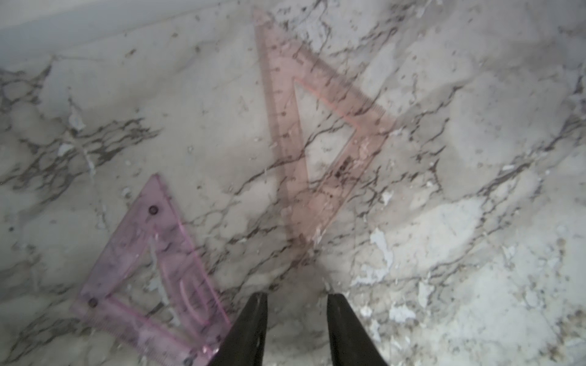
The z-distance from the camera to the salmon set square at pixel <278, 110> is 4 inches.
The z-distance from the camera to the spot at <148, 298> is 4 inches.
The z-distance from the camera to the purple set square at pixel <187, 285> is 4 inches.
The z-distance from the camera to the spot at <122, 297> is 4 inches.
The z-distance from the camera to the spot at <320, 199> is 4 inches.
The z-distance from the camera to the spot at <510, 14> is 4 inches.
